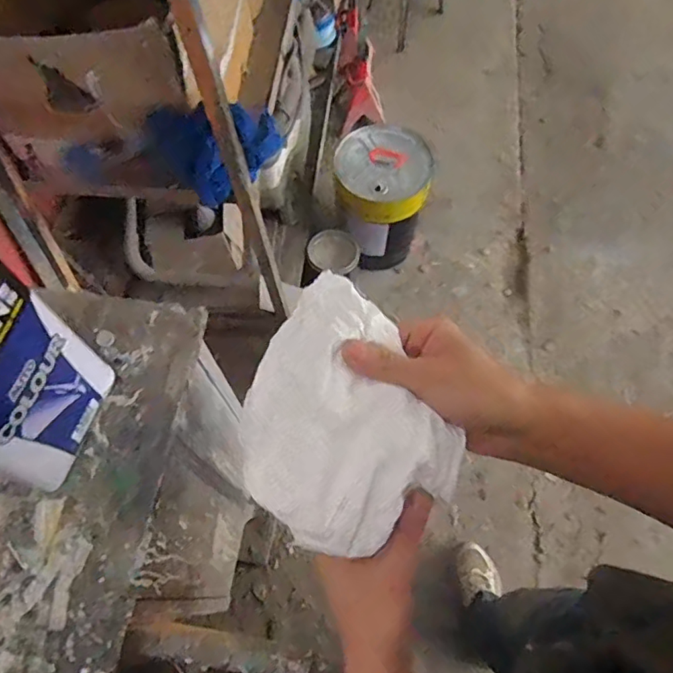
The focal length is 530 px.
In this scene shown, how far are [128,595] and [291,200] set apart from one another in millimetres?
1148

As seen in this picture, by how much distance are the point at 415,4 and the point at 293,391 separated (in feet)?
6.82

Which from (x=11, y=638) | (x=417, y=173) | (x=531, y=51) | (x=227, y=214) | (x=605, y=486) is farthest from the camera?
(x=531, y=51)

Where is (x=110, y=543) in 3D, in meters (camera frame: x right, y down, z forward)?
(-0.255, 0.234, 0.579)

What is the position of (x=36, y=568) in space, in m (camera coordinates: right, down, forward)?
(-0.336, 0.259, 0.569)

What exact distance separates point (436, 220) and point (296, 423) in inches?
56.75

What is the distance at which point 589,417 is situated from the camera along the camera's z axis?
1.059ft

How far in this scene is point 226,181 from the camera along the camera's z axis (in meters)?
0.91

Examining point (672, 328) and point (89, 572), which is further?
point (672, 328)

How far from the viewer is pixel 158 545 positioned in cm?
68.8

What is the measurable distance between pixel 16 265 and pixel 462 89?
5.088 feet

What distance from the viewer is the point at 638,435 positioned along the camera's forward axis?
0.33m

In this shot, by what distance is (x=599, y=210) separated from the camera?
1727 millimetres

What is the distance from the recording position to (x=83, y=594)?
0.56 meters

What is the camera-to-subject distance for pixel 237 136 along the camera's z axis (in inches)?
32.97

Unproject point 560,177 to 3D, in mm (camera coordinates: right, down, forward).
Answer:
(728, -518, 1789)

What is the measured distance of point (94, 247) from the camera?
55.89 inches

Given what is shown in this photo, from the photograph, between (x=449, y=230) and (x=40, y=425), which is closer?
(x=40, y=425)

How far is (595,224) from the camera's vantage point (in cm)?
171.7

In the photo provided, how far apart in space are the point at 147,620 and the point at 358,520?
48.2 cm

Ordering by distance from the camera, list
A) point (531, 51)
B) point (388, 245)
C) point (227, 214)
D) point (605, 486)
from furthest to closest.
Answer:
point (531, 51), point (388, 245), point (227, 214), point (605, 486)

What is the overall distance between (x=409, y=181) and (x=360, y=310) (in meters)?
1.18
